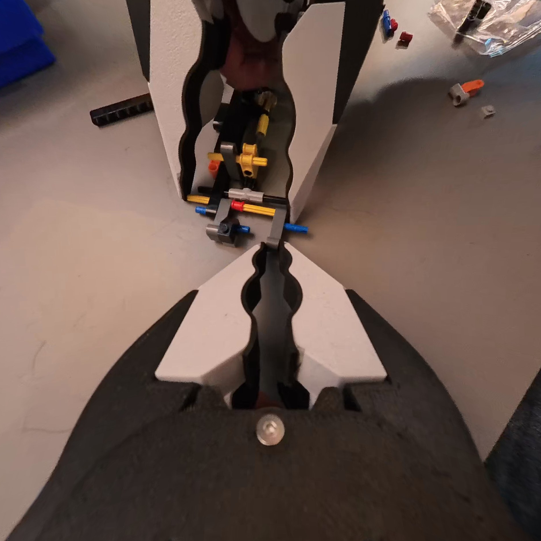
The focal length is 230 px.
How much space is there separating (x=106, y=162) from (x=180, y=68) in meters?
0.10

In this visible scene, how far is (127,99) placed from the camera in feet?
0.61

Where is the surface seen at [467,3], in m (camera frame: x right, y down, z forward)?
(0.185, -0.251, 0.214)

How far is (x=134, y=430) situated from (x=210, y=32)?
0.505 feet

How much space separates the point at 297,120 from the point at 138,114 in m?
0.15

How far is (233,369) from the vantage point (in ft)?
0.23

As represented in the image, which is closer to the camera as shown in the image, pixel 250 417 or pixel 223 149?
pixel 250 417

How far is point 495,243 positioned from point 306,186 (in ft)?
0.47

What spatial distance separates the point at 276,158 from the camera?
0.18m

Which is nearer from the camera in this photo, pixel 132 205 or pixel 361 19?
pixel 361 19

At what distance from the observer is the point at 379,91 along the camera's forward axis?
192 mm

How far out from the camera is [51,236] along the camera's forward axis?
15.9 centimetres

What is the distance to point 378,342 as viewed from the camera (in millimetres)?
72

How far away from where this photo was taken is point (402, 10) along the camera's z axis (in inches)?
8.40

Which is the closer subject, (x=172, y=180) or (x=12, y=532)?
(x=12, y=532)

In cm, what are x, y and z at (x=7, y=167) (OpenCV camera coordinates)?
(-19.4, -7.6, 17.1)

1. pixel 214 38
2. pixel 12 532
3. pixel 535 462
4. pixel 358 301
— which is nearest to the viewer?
pixel 12 532

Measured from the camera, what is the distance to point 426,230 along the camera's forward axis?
0.16m

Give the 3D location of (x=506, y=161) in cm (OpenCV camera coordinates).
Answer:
(18.2, -8.4, 17.7)

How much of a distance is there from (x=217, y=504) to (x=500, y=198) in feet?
0.79

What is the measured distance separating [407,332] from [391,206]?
0.292 ft

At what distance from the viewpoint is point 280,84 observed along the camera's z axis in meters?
0.19

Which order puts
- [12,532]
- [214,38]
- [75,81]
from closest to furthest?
1. [12,532]
2. [214,38]
3. [75,81]
